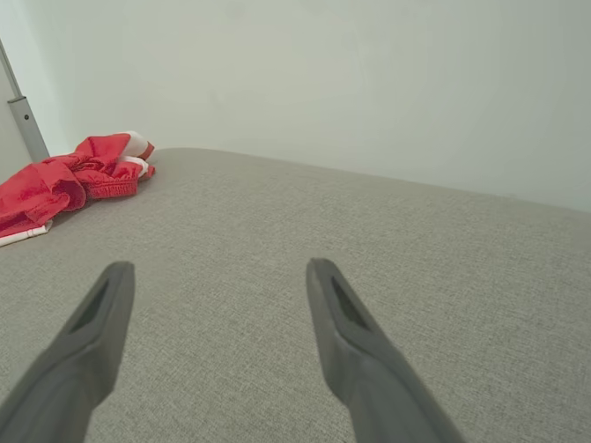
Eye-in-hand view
1. Tell me how far into the scene the surface at (31, 437) sits, measured from the camera. A rough figure will do.
6 centimetres.
2. Tell me how far into the scene the surface at (118, 149) sits, measured from the camera. A rough figure will do.
48 centimetres.
3. Tell me how far into the scene the surface at (316, 11) sits, measured from the camera. A rough figure will do.
58 centimetres.
4. Tell me how far into the scene the surface at (498, 435) sits, measured from the camera. A rough figure will do.
19 centimetres.
5. Tell me how far into the scene the surface at (344, 437) sits, measured from the camera. A rough figure will do.
19 centimetres.
6. Tell me how far into the scene the surface at (568, 270) sits, measured from the camera. A rough figure will do.
28 centimetres.
7. Length of the straight line joining the surface at (31, 437) and the surface at (163, 143)? A rough figure will do.
85 centimetres or so.
8. Any idea how far the surface at (568, 270) is from the surface at (498, 435)? A rough figure will do.
My estimate is 14 centimetres.
